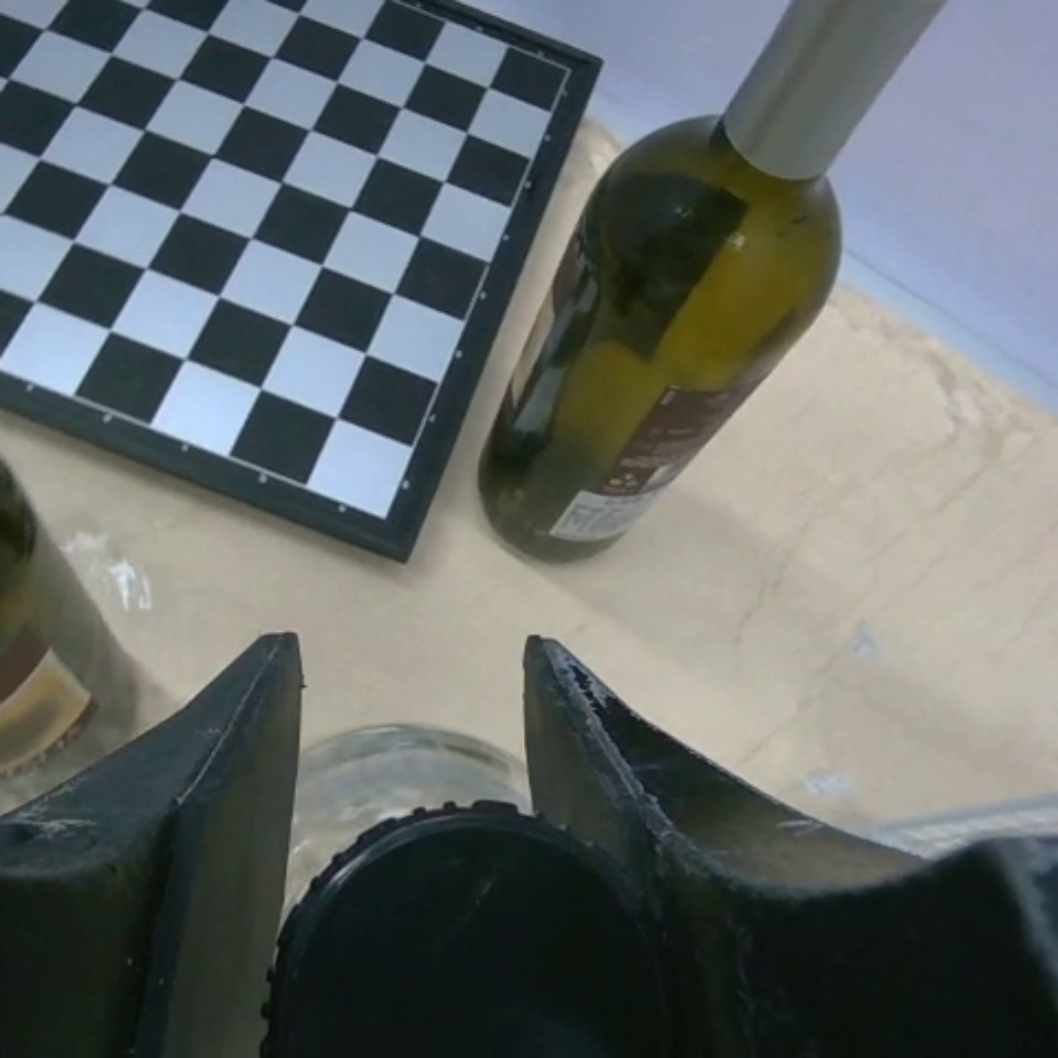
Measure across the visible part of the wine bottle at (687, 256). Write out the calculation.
Real size ≈ 7.1 cm
Edge pixels: (582, 212), (817, 312)
Size in pixels = √((817 − 582)² + (312 − 212)²) = 255 px
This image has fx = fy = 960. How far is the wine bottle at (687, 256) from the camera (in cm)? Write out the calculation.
Depth = focal length × real size / size in pixels = 960 × 7.1 / 255 = 26.7 cm
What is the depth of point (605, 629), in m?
0.420
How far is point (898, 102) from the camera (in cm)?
44.9
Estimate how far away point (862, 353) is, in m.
0.494
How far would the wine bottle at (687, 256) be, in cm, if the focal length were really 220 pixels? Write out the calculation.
Depth = focal length × real size / size in pixels = 220 × 7.1 / 255 = 6.1 cm
